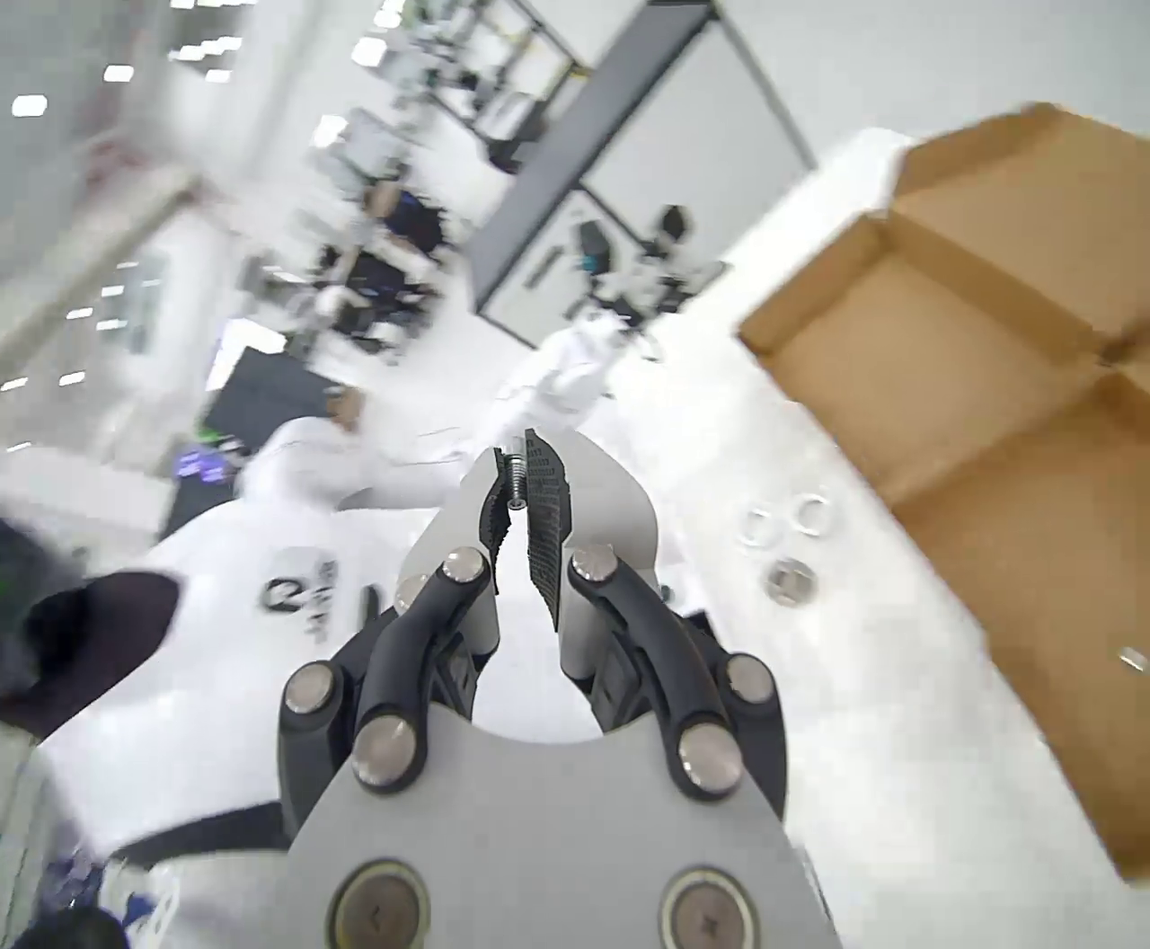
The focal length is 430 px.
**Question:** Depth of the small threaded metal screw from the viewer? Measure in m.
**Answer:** 0.128m.

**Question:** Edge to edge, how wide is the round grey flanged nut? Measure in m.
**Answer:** 0.056m.

